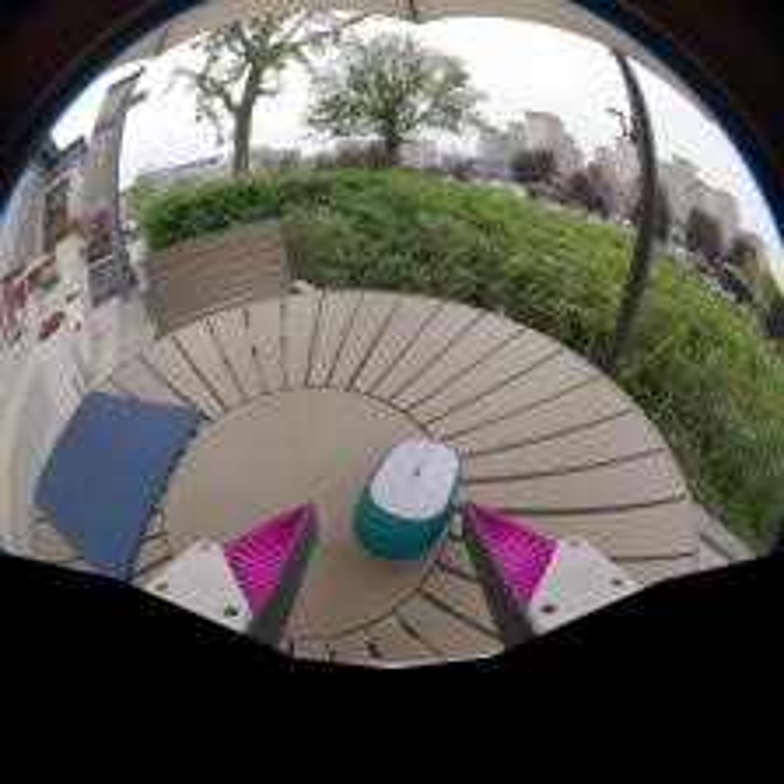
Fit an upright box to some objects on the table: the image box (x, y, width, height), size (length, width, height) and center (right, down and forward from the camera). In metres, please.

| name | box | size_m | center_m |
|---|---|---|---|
| teal and white computer mouse | [354, 438, 108, 122] | [0.096, 0.057, 0.029] | [0.013, 0.072, 0.201] |

